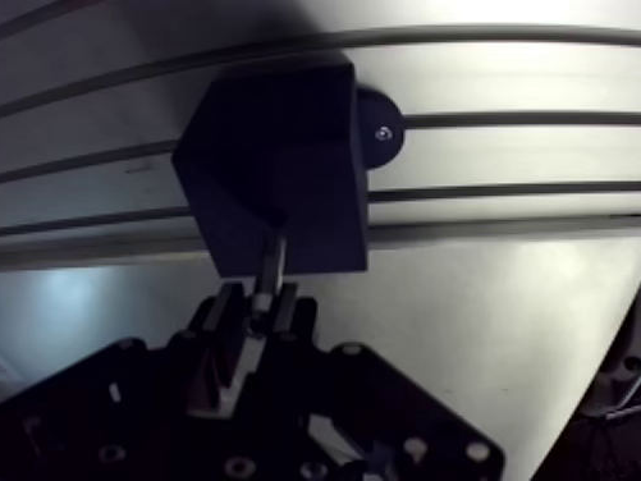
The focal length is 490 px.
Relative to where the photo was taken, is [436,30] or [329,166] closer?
[329,166]

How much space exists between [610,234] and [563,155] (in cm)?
6.9

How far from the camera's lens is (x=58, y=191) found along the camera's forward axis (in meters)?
0.305

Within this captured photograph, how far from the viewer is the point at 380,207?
29.5 centimetres

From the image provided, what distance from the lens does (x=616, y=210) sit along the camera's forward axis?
27.7 cm

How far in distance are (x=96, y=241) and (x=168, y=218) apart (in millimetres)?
71

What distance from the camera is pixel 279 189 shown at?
203 millimetres

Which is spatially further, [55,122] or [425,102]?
[55,122]

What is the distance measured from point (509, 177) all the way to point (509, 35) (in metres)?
0.087

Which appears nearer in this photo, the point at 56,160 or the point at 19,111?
the point at 19,111

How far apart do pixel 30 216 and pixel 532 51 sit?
351 millimetres

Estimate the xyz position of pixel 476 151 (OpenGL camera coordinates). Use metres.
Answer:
(0.086, 0.050, -0.261)

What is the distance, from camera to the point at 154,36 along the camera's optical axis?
8.86 inches

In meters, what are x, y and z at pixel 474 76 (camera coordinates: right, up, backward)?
(0.076, 0.083, -0.228)

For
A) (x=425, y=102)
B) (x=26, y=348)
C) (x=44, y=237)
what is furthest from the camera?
(x=26, y=348)

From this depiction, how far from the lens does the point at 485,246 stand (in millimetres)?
298

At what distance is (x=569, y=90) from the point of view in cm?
22.5

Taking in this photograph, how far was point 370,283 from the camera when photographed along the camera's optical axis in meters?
0.333

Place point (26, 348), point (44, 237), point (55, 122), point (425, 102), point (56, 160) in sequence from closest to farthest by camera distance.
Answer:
point (425, 102), point (55, 122), point (56, 160), point (44, 237), point (26, 348)

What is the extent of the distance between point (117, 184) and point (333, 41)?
0.545ft

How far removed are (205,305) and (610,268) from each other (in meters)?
0.277

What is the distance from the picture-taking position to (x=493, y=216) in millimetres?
292

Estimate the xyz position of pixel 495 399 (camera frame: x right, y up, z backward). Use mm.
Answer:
(168, -154, -435)
